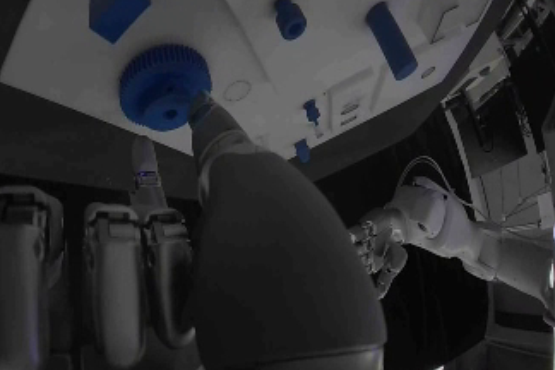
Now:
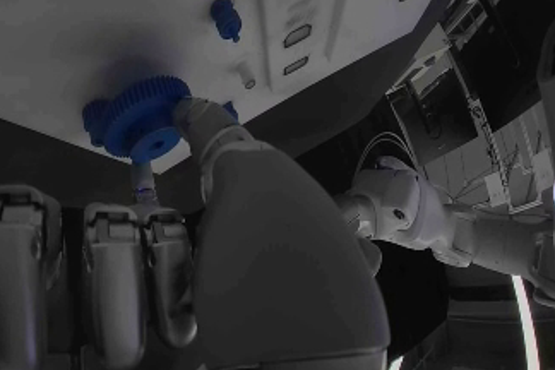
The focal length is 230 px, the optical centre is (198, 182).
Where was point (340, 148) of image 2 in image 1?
[393, 154]
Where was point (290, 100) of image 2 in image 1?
[345, 133]
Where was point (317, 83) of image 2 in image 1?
[365, 122]
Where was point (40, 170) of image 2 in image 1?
[183, 177]
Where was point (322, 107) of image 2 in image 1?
[370, 133]
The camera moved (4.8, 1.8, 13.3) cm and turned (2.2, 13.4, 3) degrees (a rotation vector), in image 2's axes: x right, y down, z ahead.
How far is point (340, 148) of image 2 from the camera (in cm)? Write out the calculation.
In image 1: (393, 154)
Lens distortion: too large to triangulate
Depth ≈ 113.0 cm
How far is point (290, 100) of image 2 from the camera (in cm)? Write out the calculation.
In image 1: (345, 133)
Lens distortion: too large to triangulate
Depth ≈ 26.9 cm
